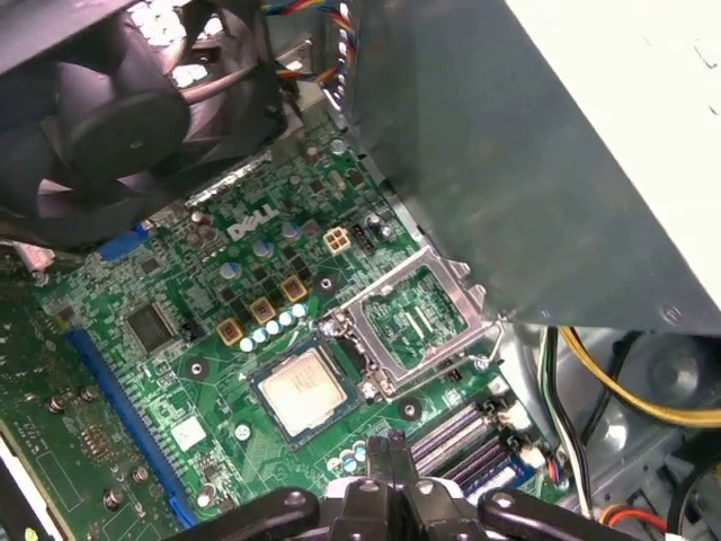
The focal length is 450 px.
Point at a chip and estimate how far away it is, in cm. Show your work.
Location: (147, 321)
Edges: (138, 310), (163, 346)
Span in the image = sqrt((163 - 138)^2 + (346 - 310)^2) = 44 px
Physical span ≈ 2.1 cm
Depth = focal length * physical span / span in the image = 450 * 2.1 / 44 = 21.5 cm
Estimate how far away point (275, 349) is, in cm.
21.9
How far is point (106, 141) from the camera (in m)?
0.119
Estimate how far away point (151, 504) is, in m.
0.184
